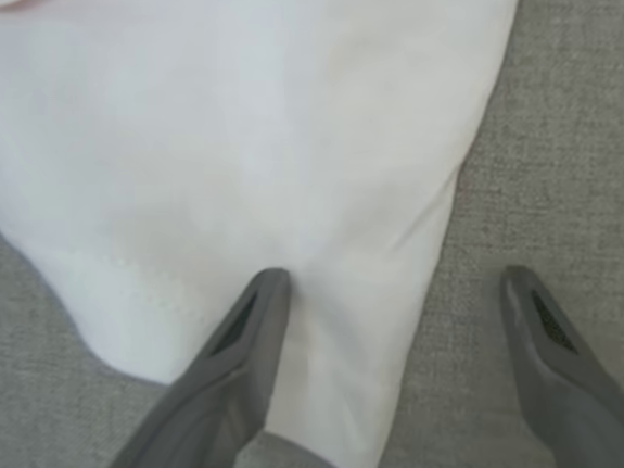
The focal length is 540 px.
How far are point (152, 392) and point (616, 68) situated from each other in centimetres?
11.0

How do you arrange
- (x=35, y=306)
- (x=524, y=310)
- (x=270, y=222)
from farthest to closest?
(x=35, y=306) → (x=270, y=222) → (x=524, y=310)

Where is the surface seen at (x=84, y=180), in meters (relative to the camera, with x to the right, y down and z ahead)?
(-0.044, -0.010, 0.114)

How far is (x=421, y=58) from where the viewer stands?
0.314 feet

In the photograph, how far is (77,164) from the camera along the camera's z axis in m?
0.114

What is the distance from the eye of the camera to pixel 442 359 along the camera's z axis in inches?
3.64

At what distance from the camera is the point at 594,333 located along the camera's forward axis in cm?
8.5

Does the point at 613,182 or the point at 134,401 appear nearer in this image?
the point at 613,182

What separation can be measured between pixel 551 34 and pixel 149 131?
8.0 cm

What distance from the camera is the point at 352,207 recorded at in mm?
97

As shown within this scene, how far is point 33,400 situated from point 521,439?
0.338 ft

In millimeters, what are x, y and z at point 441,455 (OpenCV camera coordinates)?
(23, 39, 92)

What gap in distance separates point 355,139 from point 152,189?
42 millimetres

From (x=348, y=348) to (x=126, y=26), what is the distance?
0.259 ft

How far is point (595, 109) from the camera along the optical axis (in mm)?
88

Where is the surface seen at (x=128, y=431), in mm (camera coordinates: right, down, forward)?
(-37, 41, 118)

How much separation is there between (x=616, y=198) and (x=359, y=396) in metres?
0.058

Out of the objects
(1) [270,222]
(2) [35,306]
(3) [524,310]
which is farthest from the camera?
(2) [35,306]

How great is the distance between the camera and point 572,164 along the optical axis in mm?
88

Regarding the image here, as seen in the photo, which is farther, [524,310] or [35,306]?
[35,306]

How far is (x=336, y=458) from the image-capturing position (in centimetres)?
10.0

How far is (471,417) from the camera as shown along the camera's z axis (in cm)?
9.0

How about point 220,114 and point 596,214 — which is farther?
point 220,114
